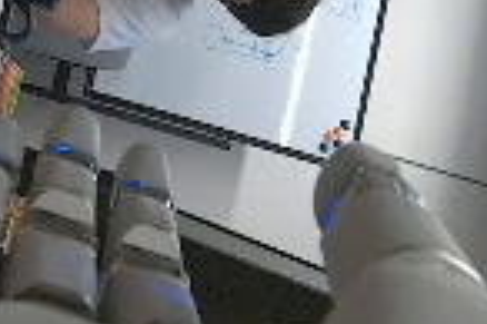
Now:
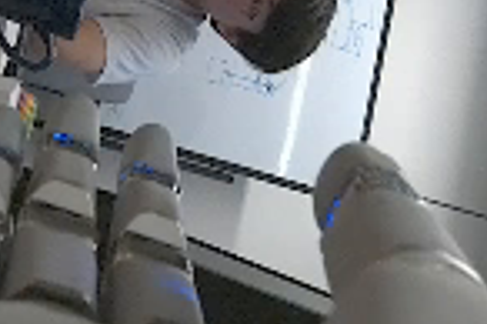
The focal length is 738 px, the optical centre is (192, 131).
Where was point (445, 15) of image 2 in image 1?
out of view
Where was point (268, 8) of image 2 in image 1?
out of view
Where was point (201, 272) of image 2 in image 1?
[184, 241]
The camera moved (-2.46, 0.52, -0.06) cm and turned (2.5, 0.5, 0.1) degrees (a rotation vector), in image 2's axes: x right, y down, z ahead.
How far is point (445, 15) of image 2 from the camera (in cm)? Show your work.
In image 1: out of view, so can't triangulate
Depth by eye: about 245.2 cm
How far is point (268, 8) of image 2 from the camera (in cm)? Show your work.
In image 1: out of view, so can't triangulate
Depth by eye: about 127.6 cm
